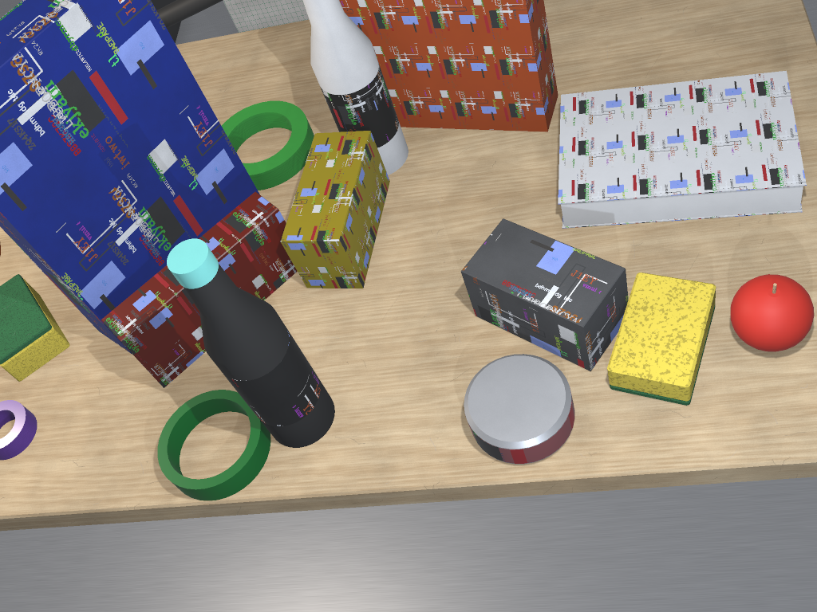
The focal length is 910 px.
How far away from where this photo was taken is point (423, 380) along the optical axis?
78.7 cm

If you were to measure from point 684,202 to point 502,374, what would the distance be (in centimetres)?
23.2

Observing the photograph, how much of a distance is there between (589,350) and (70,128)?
1.486 ft

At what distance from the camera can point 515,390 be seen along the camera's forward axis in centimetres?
71.9

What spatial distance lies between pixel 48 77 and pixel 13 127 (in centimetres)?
4.6

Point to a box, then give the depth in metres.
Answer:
(547,292), 0.724 metres

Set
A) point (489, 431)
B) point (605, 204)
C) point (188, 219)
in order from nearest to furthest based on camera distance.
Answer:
point (489, 431)
point (605, 204)
point (188, 219)

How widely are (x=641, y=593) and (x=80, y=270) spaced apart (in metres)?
0.992

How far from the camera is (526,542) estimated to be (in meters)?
1.481

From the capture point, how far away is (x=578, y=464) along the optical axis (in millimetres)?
708

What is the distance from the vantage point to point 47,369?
0.901m

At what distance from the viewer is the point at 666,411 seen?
2.348 feet

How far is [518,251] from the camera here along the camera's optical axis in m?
0.755

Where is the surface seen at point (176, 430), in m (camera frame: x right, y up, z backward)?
(-0.203, -0.109, -0.799)

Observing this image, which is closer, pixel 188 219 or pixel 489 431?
pixel 489 431

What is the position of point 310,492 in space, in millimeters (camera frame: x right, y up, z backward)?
(-80, -154, -752)

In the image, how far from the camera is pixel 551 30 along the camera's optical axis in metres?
1.005

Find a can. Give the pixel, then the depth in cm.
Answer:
[519,409], 70.9 cm

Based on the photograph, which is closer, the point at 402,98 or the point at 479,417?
the point at 479,417
